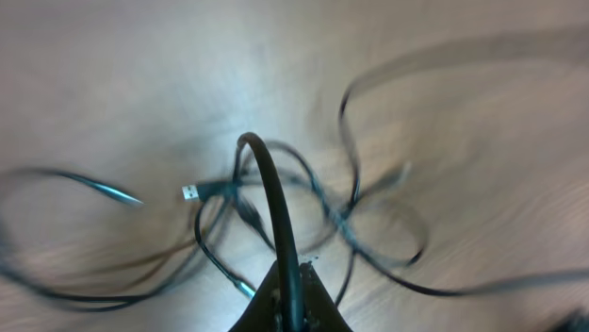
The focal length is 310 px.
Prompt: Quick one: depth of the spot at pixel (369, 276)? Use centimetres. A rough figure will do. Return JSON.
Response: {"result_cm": 36}

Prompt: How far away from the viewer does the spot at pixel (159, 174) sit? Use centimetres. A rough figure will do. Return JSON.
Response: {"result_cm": 30}

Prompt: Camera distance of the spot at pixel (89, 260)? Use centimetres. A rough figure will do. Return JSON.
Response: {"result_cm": 28}

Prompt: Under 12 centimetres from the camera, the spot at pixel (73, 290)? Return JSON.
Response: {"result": false}

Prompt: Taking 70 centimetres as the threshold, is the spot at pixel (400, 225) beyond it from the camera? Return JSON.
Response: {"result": false}

